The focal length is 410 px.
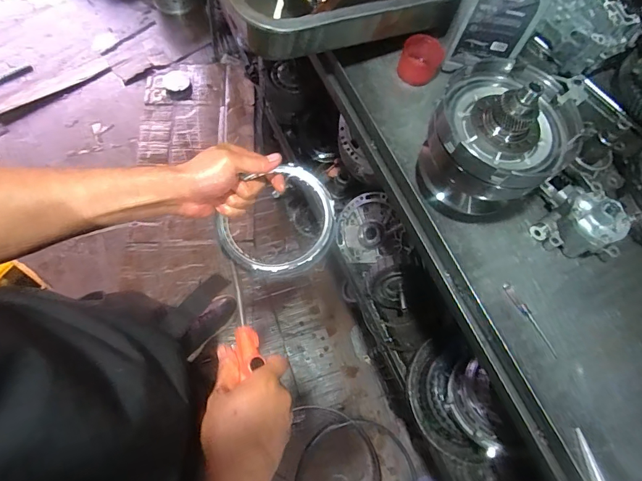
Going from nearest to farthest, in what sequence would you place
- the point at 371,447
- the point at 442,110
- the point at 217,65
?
the point at 442,110, the point at 371,447, the point at 217,65

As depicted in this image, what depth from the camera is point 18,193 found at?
1.230ft

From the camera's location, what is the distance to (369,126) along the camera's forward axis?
0.671 metres

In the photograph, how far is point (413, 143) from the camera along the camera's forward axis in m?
0.669

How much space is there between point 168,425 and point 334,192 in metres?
0.817

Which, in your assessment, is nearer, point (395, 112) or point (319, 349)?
point (395, 112)

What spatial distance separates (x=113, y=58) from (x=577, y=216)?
1951 mm

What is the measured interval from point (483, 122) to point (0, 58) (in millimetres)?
2178

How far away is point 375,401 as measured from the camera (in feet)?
4.435

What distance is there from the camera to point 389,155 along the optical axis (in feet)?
2.176

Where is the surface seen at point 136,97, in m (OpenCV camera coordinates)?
(-0.784, -0.608, 1.747)

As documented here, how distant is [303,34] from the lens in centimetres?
58.6

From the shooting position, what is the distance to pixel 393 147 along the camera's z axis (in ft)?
2.164

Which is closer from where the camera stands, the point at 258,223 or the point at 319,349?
the point at 319,349

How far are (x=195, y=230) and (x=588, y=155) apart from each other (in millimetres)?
1239

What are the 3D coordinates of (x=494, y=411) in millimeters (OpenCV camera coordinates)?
(298, 295, 707)

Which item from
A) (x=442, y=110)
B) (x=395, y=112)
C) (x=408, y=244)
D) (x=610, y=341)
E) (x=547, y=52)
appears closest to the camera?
(x=442, y=110)

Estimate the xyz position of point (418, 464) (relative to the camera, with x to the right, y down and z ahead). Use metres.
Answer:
(0.304, 0.696, 1.277)

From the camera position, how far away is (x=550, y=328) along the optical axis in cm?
57.8

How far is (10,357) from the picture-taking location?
231mm

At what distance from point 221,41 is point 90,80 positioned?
0.585 meters

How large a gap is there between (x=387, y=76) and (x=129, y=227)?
1155 mm

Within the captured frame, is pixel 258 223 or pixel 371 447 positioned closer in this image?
pixel 371 447
